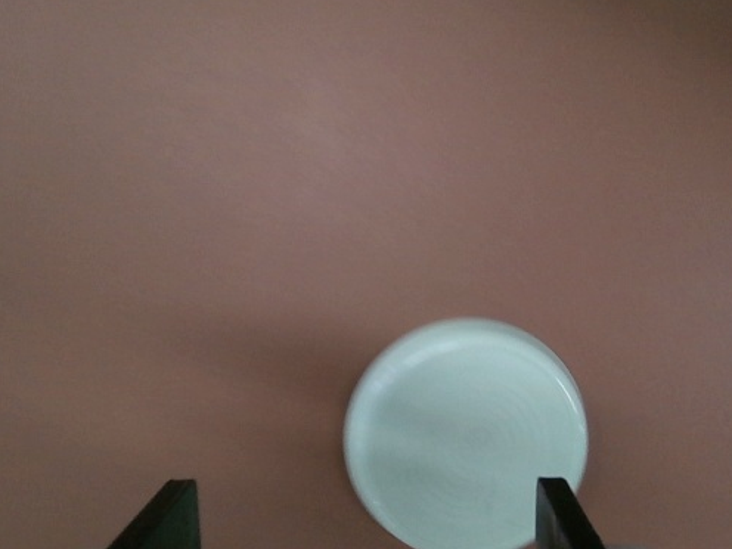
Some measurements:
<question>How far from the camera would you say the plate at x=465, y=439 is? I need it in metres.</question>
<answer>0.406</answer>
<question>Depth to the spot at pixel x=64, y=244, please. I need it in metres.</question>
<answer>0.413</answer>
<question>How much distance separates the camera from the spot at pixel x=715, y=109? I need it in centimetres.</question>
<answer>40.8</answer>
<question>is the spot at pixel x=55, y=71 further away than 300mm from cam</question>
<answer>yes</answer>
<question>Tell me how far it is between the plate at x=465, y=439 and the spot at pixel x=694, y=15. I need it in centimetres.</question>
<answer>35.3</answer>
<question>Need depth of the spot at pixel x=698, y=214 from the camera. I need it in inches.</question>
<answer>16.3</answer>
